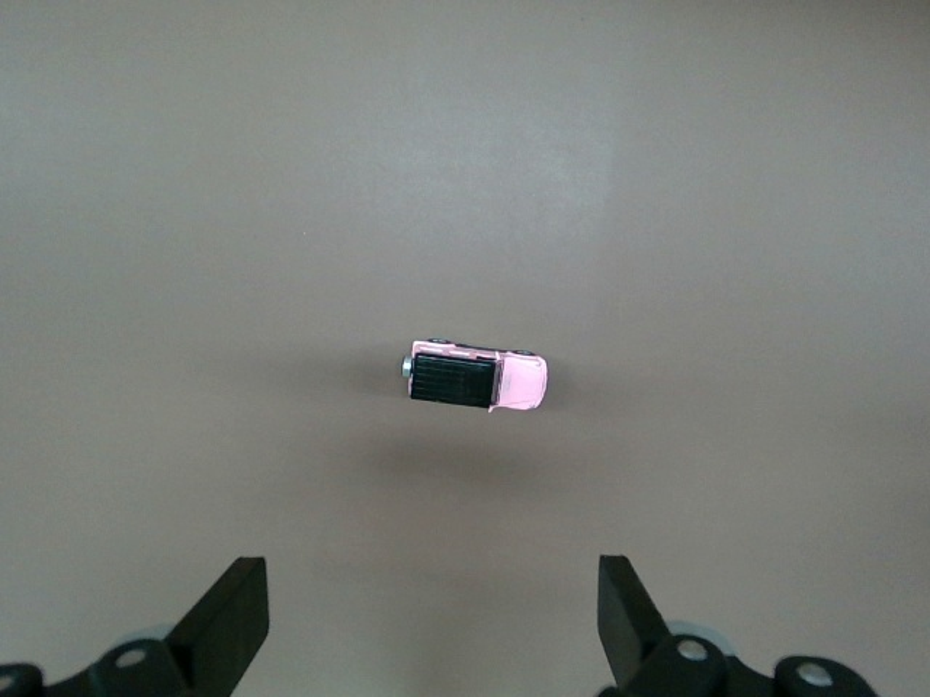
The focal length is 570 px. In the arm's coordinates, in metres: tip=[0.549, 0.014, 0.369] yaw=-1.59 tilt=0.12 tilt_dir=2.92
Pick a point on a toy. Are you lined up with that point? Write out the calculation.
Toy: at (443, 371)
Going straight down, the gripper lands at: (466, 348)
Error right in the image: about -0.019 m
Error up in the image: about -0.016 m
Image right, in the arm's axes = (cos(yaw), sin(yaw)) = (cos(-1.59), sin(-1.59)) = (-0.019, -1.000)
Image up, in the arm's axes = (-sin(yaw), cos(yaw)) = (1.000, -0.019)
Move = error right * image right + error up * image up = -0.019 * (-0.019, -1.000) + (-0.016) * (1.000, -0.019) = (-0.016, 0.019) m
Target = tip + move = (0.549, 0.014) + (-0.016, 0.019) = (0.533, 0.033) m
Distance to move = sqrt((-0.016)^2 + 0.019^2) = 0.025 m
Lined up (within 0.02 m)? 0.025 >= 0.02, so no
